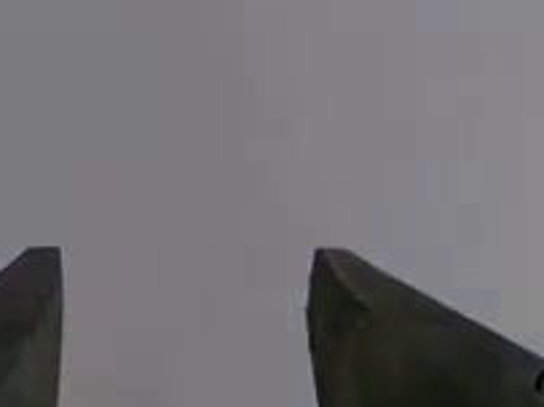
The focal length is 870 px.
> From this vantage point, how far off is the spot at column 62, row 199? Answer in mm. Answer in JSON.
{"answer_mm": 188}
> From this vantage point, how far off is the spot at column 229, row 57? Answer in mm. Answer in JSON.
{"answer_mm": 191}
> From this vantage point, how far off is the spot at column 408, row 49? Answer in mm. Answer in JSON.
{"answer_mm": 204}
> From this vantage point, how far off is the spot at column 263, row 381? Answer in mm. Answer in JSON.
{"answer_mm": 217}
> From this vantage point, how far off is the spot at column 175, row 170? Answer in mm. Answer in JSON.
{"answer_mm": 194}
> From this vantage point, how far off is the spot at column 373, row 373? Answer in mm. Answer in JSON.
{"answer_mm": 89}
